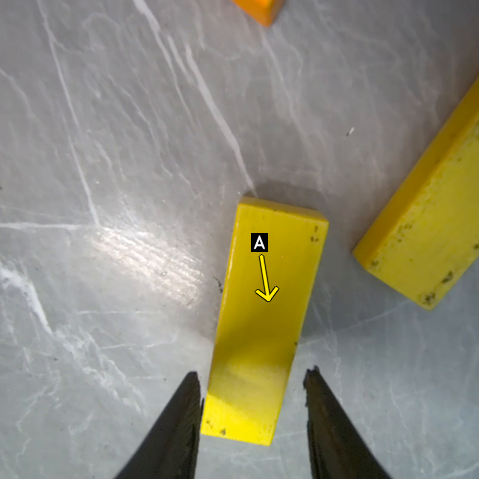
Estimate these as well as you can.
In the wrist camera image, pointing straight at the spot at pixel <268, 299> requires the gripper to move up.
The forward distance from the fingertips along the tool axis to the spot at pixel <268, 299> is 1.0 centimeters.
